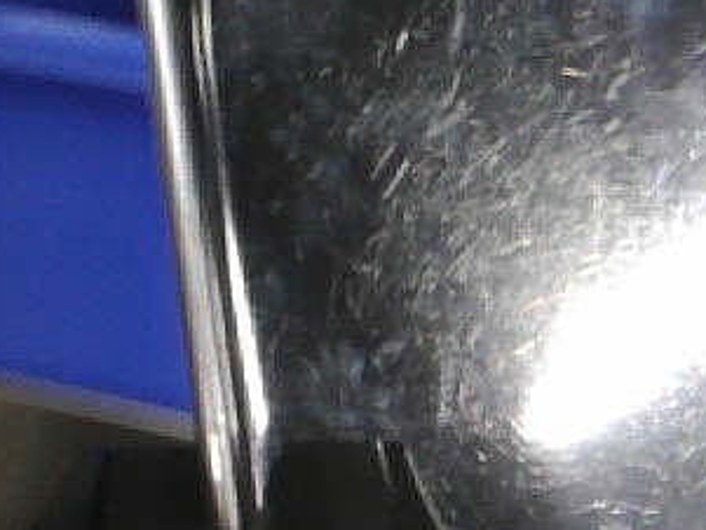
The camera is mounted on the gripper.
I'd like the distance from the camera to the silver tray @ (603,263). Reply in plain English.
The silver tray @ (603,263) has a depth from the camera of 16.0 centimeters.
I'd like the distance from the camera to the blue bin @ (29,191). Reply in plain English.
The blue bin @ (29,191) has a depth from the camera of 44.5 centimeters.
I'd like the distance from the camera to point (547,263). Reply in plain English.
Point (547,263) has a depth from the camera of 15.8 centimeters.
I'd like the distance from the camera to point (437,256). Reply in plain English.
Point (437,256) has a depth from the camera of 15.3 centimeters.
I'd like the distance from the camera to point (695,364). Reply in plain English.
Point (695,364) has a depth from the camera of 16.1 centimeters.
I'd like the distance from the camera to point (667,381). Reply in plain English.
Point (667,381) has a depth from the camera of 16.0 centimeters.
